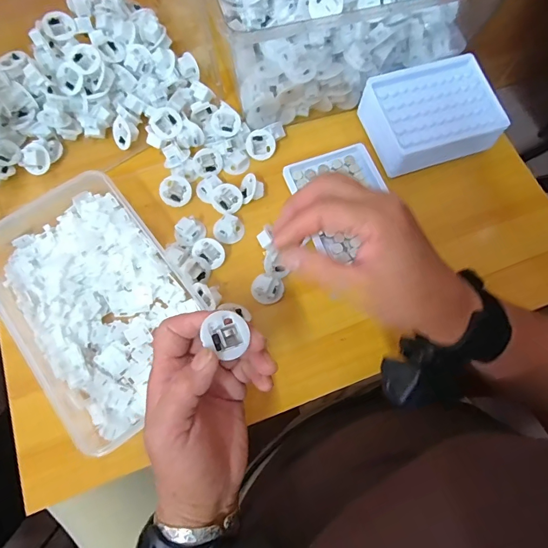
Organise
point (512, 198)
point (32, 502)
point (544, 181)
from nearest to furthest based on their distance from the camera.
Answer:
1. point (32, 502)
2. point (512, 198)
3. point (544, 181)

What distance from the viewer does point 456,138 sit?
420mm

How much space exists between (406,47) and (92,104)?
14.12 inches

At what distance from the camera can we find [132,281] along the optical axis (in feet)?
1.245

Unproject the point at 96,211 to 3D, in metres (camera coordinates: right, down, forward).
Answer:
(-0.180, -0.063, 0.395)

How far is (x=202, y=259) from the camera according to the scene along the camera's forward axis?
1.290 ft

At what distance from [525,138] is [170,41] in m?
1.157

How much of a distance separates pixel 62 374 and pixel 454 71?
508 millimetres

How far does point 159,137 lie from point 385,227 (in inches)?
11.96

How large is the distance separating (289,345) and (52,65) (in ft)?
1.308

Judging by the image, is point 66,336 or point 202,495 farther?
point 66,336

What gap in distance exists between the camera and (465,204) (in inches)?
19.20

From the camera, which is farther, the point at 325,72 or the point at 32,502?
the point at 325,72

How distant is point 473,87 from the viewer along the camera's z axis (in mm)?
432

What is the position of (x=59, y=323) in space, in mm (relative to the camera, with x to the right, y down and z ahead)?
(-196, 46, 356)

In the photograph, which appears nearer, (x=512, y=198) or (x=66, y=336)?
(x=66, y=336)

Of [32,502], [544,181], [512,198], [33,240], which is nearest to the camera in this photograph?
[32,502]

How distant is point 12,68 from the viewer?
1.381 feet

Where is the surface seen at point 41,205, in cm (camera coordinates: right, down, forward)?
(-23.3, -6.9, 39.0)

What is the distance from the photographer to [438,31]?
0.426 meters

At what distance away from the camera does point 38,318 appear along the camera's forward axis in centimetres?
35.7

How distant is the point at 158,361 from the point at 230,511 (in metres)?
0.112

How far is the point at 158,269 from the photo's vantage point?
383 millimetres
